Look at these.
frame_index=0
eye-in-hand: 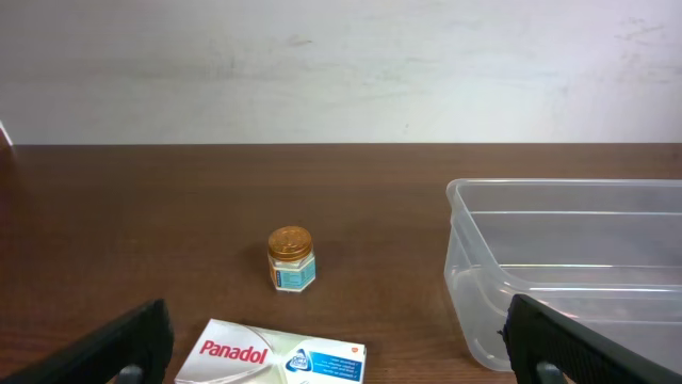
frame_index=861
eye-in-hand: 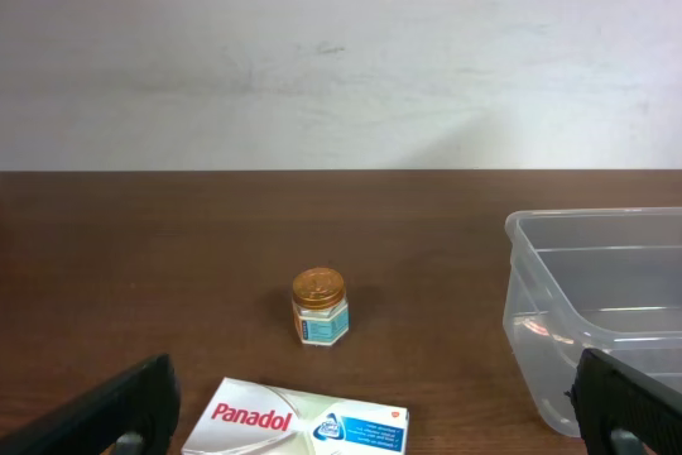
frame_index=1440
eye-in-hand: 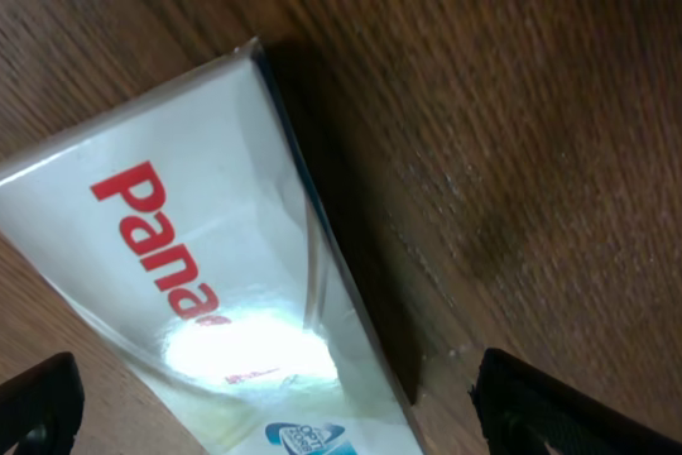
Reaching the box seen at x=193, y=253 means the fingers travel 1.4cm to the left, 3.9cm up and 1.2cm back.
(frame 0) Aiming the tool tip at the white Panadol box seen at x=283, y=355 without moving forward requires 3.9cm to the left and 13.3cm down.
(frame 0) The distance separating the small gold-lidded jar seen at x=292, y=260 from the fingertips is 21.3cm.
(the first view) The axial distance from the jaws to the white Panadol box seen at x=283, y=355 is 9.3cm.
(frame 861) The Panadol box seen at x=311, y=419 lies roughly 16.7cm from the fingertips.
